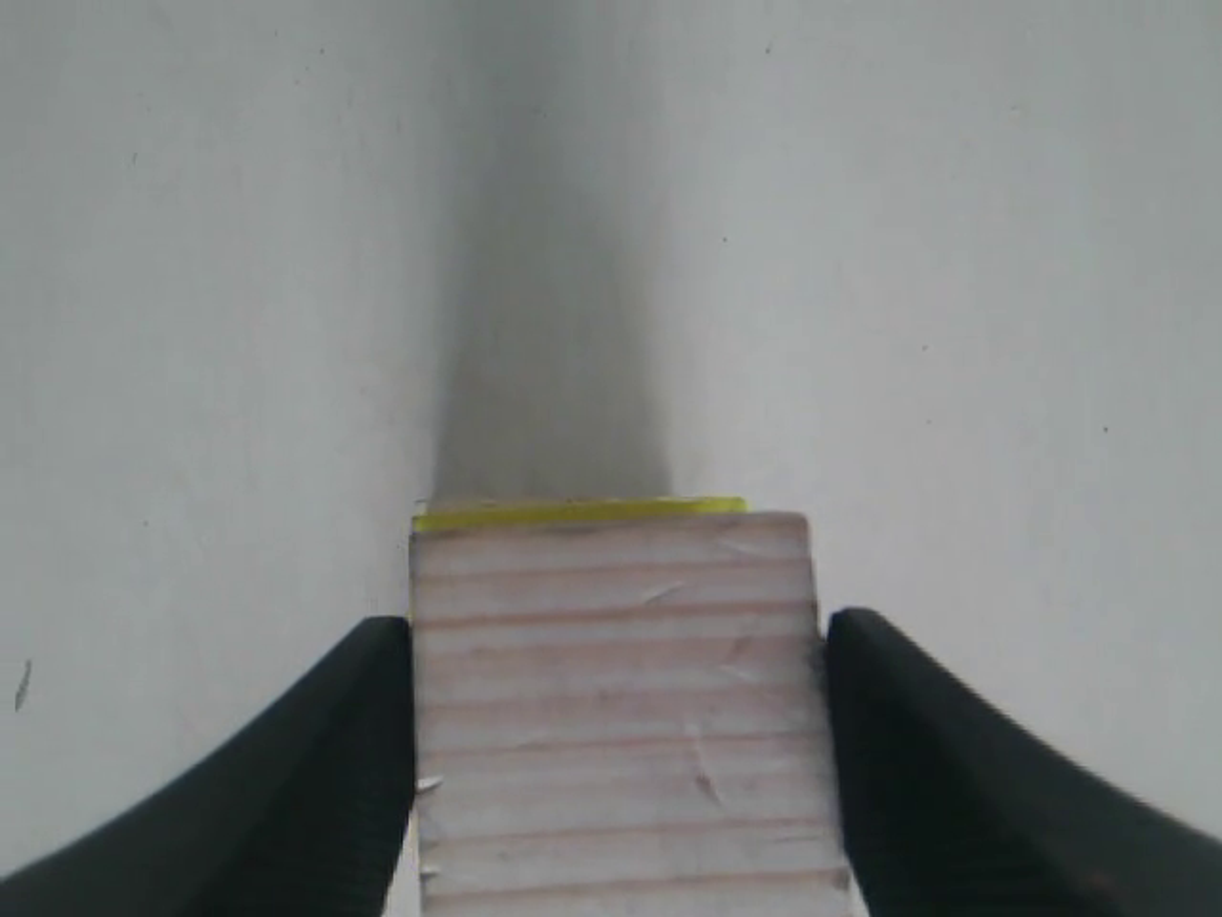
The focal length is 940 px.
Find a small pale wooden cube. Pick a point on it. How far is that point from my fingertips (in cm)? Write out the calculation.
Where the fingertips would meet: at (620, 684), depth ≈ 12.0 cm
Small pale wooden cube: at (625, 740), depth ≈ 10.8 cm
Ahead = object depth - fingertip depth = 10.8 - 12.0 = -1.2 cm
Right of the fingertips ≈ 0.0 cm
Down from the fingertips ≈ 0.3 cm
Distance = √(ahead² + right² + down²) = √((-1.2)² + 0.0² + 0.3²) = 1.2 cm
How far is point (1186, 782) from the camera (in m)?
0.319
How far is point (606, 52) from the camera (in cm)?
34.0
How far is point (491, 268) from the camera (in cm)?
31.9
